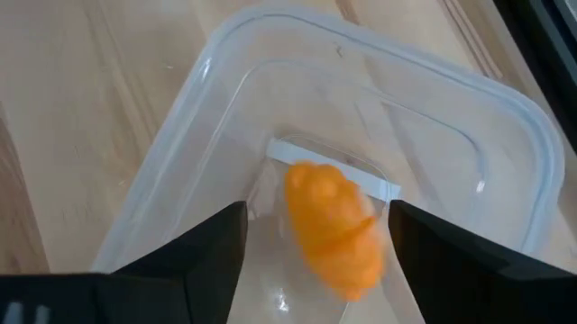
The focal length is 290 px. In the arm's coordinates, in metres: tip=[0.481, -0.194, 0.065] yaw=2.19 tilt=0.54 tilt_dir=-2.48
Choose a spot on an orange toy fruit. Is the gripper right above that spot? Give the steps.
Orange toy fruit: pixel (331, 211)
Spot straight below the gripper: (318, 213)
Gap right in the picture ≈ 0.006 m
Gap up in the picture ≈ 0.000 m
Picture right, in the arm's axes = (cos(yaw), sin(yaw)) = (cos(2.19), sin(2.19)) = (-0.580, 0.814)
Picture up, in the arm's axes = (-sin(yaw), cos(yaw)) = (-0.814, -0.580)
Move = gap right × picture right + gap up × picture up = 0.006 × (-0.580, 0.814) + 0.000 × (-0.814, -0.580) = (-0.003, 0.005) m
Goal = tip + move = (0.481, -0.194) + (-0.003, 0.005) = (0.478, -0.189) m
Length of the move = √((-0.003)² + 0.005²) = 0.006 m
Lined up (within 0.02 m)? 0.006 < 0.02, so yes
